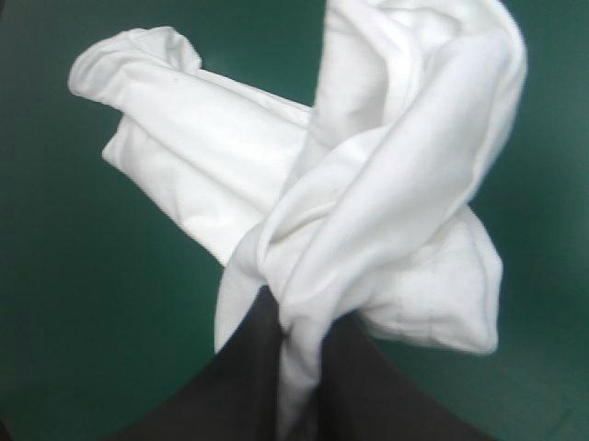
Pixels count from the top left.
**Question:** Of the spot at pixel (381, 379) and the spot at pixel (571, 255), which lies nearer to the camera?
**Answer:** spot at pixel (381, 379)

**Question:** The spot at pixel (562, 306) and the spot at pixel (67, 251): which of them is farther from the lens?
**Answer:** spot at pixel (67, 251)

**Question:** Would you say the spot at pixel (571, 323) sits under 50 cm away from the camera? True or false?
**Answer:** True

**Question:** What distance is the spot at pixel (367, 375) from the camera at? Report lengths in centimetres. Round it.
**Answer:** 8

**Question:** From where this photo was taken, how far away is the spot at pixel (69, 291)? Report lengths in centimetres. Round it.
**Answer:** 43

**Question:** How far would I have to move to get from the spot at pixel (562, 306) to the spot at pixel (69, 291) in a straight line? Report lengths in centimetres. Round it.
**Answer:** 40

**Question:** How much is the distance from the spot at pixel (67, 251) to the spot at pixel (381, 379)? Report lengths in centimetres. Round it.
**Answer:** 43

